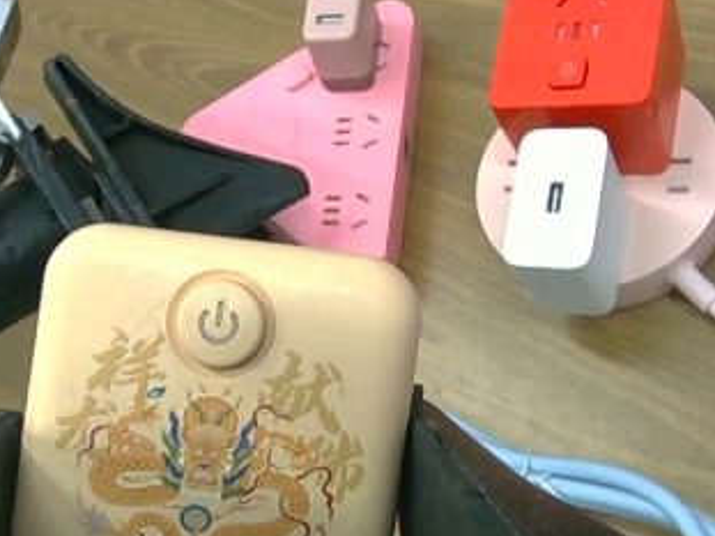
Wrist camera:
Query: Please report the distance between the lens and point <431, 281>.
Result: Approx. 440 mm.
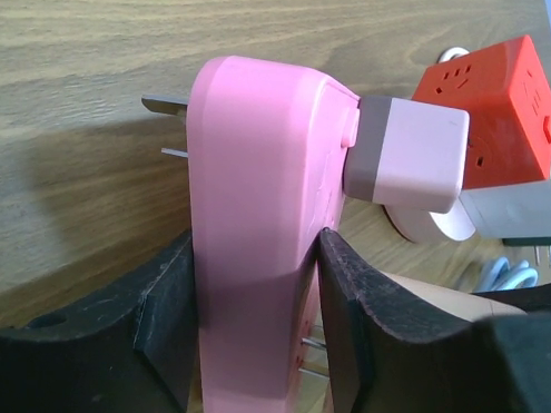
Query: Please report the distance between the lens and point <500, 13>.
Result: Approx. 466 mm.
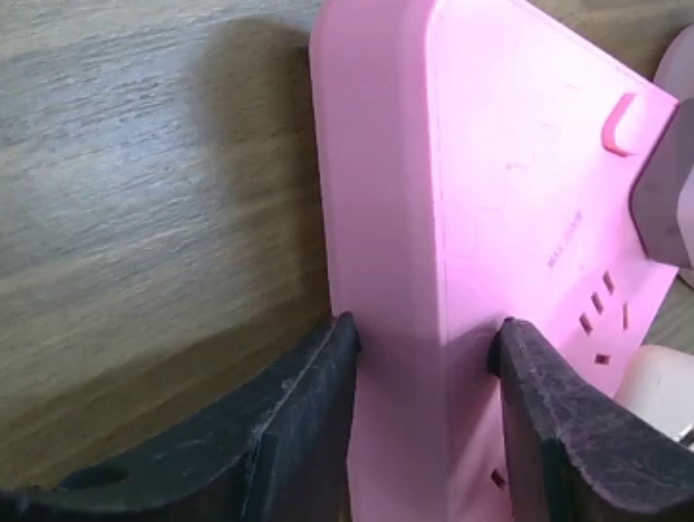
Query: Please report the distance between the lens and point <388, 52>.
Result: Approx. 125 mm.
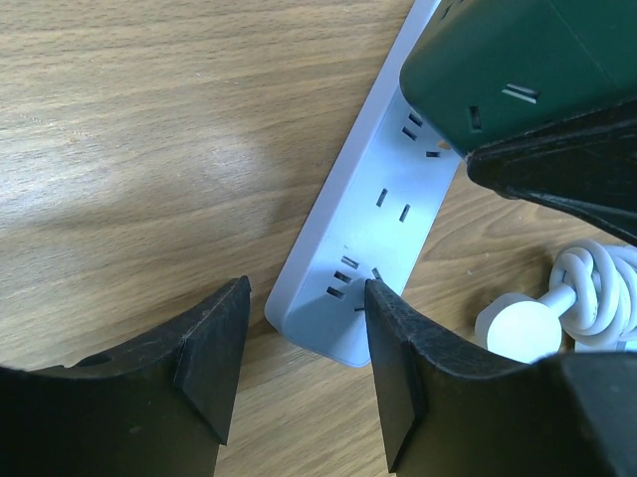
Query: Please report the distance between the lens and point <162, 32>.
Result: Approx. 139 mm.
